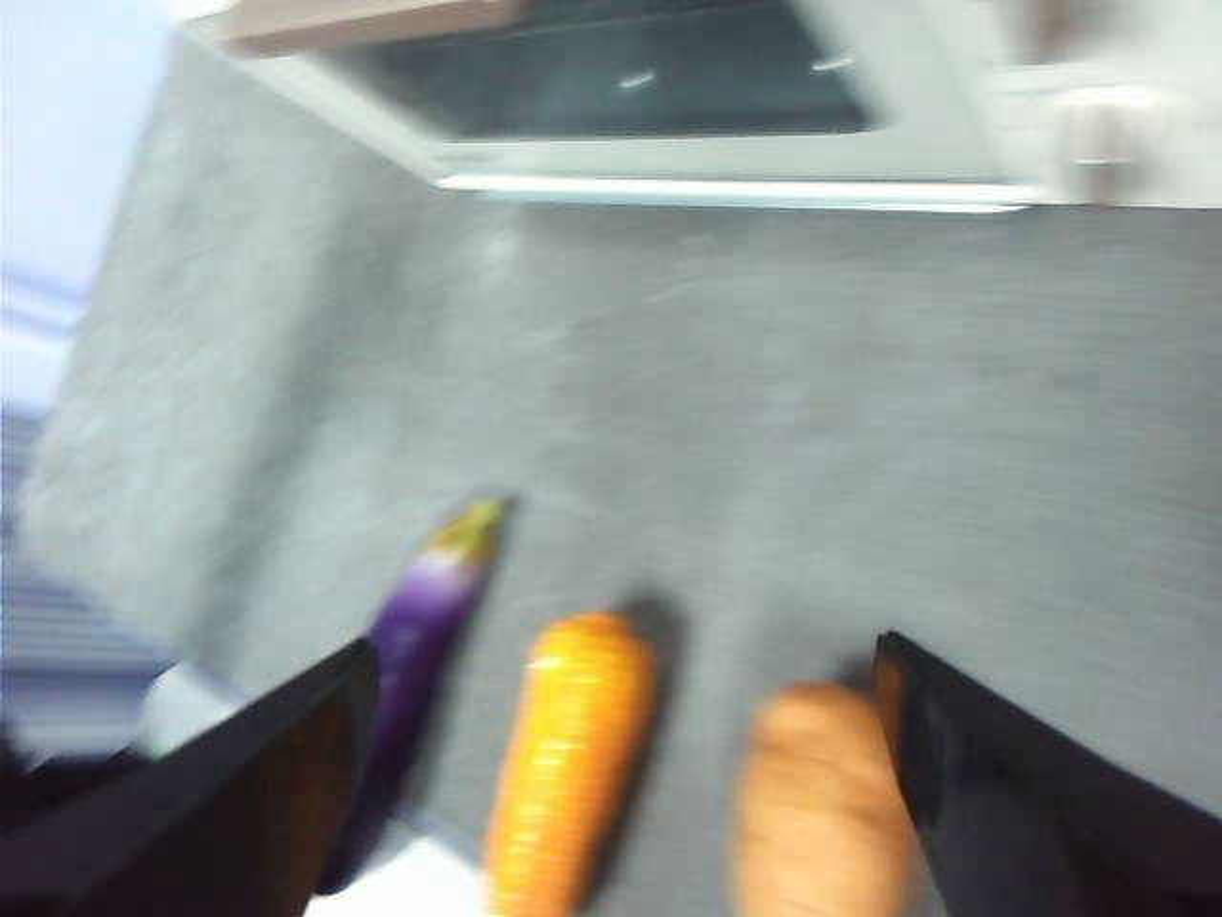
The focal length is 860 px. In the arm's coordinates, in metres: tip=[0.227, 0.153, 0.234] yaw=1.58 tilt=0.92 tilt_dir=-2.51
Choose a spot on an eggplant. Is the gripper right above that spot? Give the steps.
Eggplant: pixel (417, 625)
Spot straight below the gripper: (1013, 716)
Gap right in the picture: about -0.250 m
Gap up in the picture: about 0.043 m
Picture right, in the arm's axes = (cos(yaw), sin(yaw)) = (cos(1.58), sin(1.58)) = (-0.009, 1.000)
Picture up, in the arm's axes = (-sin(yaw), cos(yaw)) = (-1.000, -0.009)
Move = gap right * picture right + gap up * picture up = -0.250 * (-0.009, 1.000) + 0.043 * (-1.000, -0.009) = (-0.041, -0.250) m
Goal = tip + move = (0.227, 0.153) + (-0.041, -0.250) = (0.186, -0.097) m
Length of the move = sqrt((-0.041)^2 + (-0.250)^2) = 0.253 m
Lined up (within 0.02 m)? 0.253 >= 0.02, so no
